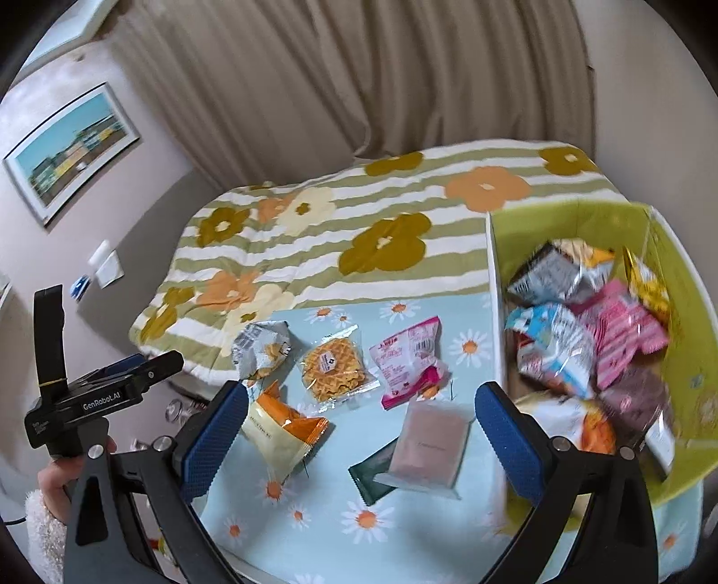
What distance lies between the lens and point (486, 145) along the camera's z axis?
35.62 inches

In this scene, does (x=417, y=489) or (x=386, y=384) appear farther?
(x=386, y=384)

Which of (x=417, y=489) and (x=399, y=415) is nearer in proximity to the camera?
(x=417, y=489)

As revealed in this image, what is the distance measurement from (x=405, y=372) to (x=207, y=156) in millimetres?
1736

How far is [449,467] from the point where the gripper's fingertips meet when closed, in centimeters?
17.6

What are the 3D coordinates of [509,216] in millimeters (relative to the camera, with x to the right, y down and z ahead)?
(169, -102, 267)

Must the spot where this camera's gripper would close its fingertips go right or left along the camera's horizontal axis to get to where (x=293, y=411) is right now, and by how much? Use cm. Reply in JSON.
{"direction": "left", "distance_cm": 8.6}

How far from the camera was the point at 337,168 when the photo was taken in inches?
54.57

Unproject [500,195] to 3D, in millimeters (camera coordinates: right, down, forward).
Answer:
(442, -354, 741)

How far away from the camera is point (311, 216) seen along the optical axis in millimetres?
1044

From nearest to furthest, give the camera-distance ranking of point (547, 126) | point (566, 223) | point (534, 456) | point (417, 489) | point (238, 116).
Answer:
point (534, 456) < point (417, 489) < point (566, 223) < point (547, 126) < point (238, 116)

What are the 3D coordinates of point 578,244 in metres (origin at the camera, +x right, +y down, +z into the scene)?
(0.237, -0.068, 0.225)

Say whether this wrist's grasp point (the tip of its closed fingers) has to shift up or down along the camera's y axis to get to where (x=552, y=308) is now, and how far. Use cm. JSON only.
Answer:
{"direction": "up", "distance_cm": 3.5}

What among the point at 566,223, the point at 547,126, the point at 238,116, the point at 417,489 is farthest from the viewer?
the point at 238,116

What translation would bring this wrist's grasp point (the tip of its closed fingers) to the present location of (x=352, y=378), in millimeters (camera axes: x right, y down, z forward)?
(-10, 52, 208)

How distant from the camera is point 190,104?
1.011 meters

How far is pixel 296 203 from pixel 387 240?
0.559 metres

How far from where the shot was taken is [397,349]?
0.320 metres

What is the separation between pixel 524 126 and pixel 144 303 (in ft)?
6.556

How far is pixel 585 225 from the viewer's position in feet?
0.803

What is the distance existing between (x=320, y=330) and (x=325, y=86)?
122.8 centimetres

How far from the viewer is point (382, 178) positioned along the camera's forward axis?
1.037 m

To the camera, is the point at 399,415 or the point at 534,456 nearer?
the point at 534,456

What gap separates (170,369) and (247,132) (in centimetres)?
157.6

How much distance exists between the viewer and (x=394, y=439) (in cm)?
28.9

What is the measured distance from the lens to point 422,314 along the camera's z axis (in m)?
0.386

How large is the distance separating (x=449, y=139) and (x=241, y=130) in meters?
1.143
